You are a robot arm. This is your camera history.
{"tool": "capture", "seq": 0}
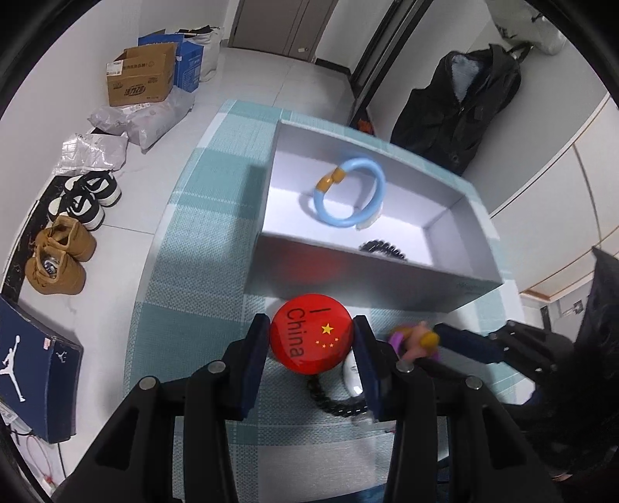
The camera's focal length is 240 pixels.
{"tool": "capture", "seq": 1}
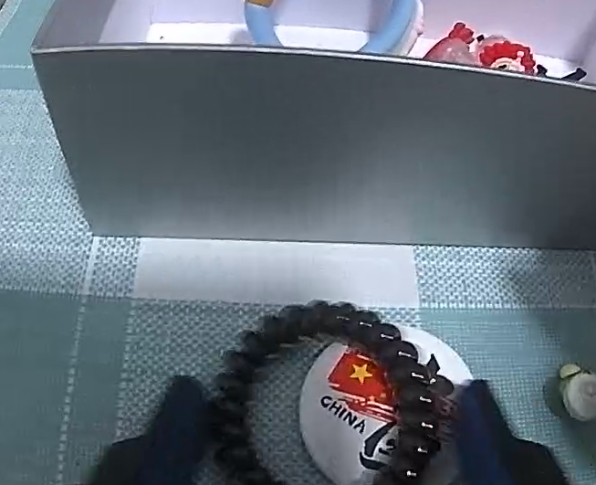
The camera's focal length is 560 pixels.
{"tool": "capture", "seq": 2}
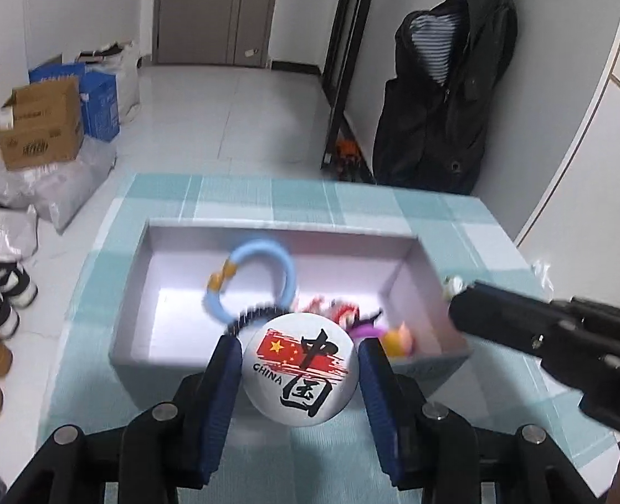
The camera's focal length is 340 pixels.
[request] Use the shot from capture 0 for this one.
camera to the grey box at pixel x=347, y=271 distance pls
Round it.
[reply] 12 cm
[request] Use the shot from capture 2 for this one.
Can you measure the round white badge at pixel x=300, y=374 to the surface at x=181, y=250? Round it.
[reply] 13 cm
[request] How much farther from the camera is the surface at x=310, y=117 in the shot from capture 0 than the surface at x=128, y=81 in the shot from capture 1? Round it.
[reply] 17 cm
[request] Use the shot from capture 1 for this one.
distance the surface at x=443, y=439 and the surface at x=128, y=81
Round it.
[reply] 10 cm
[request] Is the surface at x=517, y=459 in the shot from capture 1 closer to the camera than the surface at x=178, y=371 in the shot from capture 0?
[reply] yes
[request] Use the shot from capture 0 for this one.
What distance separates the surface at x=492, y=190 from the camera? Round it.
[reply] 42 cm
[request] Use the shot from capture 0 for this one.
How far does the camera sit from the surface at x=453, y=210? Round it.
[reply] 20 cm
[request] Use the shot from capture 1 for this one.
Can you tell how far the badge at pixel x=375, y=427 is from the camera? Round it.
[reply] 12 cm
